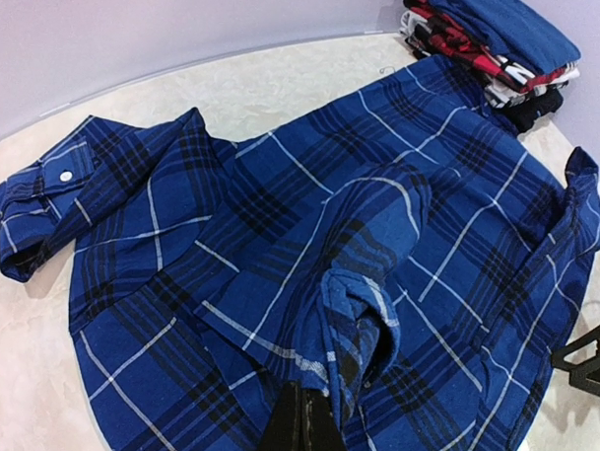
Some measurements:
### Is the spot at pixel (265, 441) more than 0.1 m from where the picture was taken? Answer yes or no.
No.

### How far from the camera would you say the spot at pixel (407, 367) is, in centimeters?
24.0 cm.

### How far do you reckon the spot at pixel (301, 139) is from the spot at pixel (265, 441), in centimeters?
29.0 cm.

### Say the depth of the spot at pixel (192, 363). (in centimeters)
21.7 cm.

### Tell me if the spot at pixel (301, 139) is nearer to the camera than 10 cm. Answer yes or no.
No.

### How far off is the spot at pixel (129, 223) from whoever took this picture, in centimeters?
25.7 cm.

